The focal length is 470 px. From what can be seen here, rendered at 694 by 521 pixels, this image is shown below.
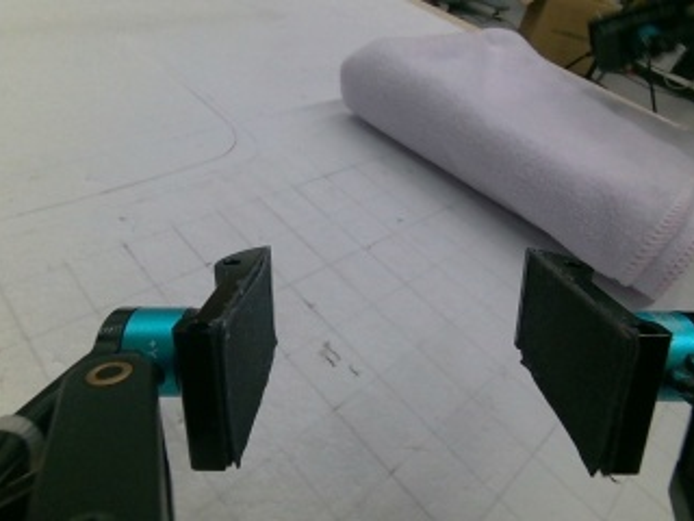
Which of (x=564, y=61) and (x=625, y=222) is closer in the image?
(x=625, y=222)

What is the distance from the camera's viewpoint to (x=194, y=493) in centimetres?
11.6

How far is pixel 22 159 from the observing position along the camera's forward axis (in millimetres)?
193

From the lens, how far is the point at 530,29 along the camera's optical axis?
251.4 centimetres

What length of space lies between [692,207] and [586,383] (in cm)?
15.8

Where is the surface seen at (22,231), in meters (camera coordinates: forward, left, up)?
(0.166, 0.115, 0.010)

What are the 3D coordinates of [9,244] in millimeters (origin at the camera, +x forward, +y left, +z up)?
(161, 115, 6)

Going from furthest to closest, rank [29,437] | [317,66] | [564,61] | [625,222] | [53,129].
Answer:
[564,61]
[317,66]
[53,129]
[625,222]
[29,437]

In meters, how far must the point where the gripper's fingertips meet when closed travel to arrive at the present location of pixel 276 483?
0.059

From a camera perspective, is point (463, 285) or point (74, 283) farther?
point (463, 285)

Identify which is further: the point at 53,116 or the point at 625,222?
the point at 53,116

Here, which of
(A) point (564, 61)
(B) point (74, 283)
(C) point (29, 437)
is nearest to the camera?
(C) point (29, 437)

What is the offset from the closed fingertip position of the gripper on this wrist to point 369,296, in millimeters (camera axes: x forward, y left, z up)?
(64, 2, -6)

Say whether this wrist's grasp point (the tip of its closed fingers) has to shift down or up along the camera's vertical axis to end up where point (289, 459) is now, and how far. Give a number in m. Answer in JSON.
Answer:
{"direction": "down", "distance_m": 0.046}

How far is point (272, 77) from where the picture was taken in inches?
11.80

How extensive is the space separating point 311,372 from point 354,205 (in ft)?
0.305

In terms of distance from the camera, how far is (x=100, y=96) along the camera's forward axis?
242mm

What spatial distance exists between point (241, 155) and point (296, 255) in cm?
7.2

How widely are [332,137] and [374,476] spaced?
0.599ft

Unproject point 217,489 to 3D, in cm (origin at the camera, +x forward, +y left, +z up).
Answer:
(11.8, 3.2, -5.7)

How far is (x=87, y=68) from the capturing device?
26.0cm

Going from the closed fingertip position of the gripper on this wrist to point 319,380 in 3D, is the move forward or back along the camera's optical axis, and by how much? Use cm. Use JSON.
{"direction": "forward", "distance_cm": 3.3}

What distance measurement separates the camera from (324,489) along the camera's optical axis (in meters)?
0.123

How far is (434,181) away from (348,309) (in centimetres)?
10.8

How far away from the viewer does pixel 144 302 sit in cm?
15.5

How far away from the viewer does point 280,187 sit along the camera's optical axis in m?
0.216

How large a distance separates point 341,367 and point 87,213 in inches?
4.45
